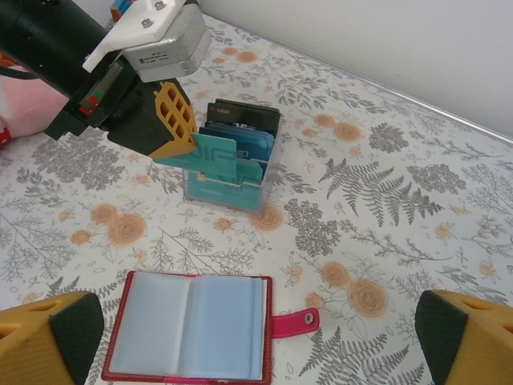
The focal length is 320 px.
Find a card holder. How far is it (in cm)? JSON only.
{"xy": [187, 329], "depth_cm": 31.2}
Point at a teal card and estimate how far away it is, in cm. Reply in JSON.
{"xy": [214, 156], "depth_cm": 30.2}
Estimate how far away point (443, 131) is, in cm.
47.8
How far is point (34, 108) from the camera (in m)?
0.445
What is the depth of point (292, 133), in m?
0.482
